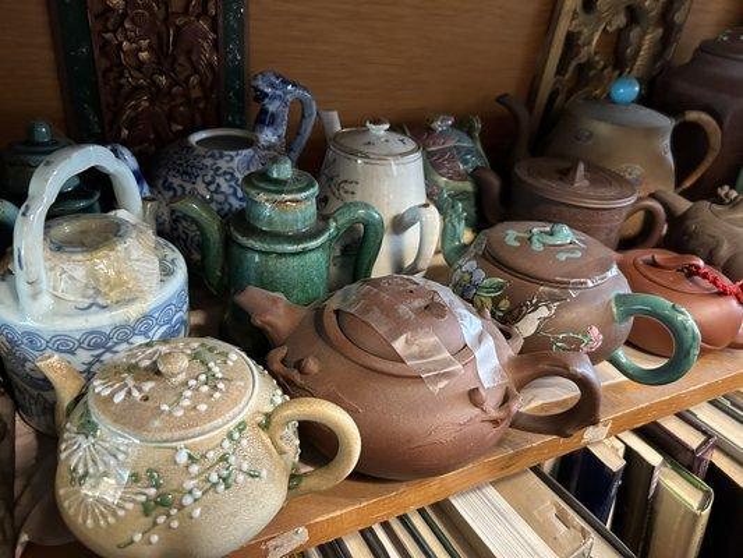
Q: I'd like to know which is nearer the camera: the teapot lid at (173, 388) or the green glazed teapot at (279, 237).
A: teapot lid
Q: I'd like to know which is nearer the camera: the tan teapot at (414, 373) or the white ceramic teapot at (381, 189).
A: tan teapot
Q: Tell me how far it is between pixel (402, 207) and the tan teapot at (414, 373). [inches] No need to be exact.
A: 7
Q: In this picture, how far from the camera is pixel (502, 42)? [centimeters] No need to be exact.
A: 78
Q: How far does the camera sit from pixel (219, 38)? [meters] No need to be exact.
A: 0.66
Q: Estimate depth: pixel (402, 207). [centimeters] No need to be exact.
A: 64
